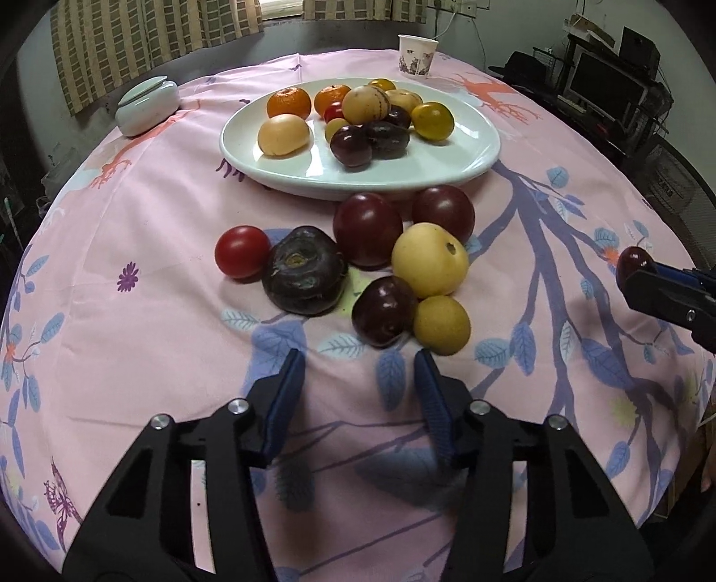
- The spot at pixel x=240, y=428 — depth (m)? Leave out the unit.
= 0.068
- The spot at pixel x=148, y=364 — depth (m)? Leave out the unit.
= 0.120
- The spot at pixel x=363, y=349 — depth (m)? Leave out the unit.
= 0.128
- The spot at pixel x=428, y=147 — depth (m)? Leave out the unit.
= 0.227
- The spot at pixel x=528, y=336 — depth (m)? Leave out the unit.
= 0.131
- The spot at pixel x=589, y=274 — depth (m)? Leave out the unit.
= 0.154
